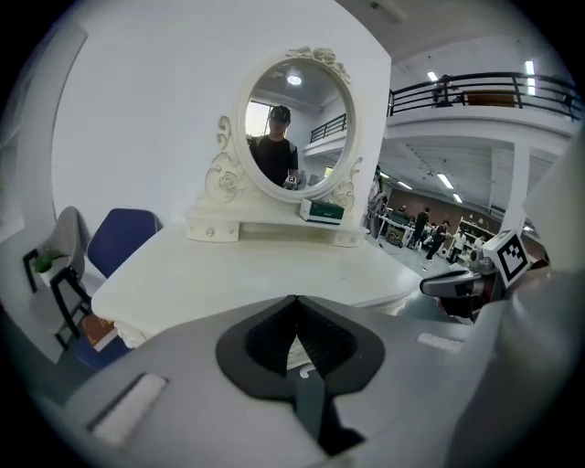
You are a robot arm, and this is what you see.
camera depth of the tabletop at (248,275): 305 mm.
the surface at (187,233) camera distance: 370 mm.
nearer of the surface at (325,270) and the surface at (404,155): The surface at (325,270).
estimated depth of the surface at (295,272): 356 mm.
the tabletop at (248,275) to the surface at (398,150) straight line: 4317 mm.
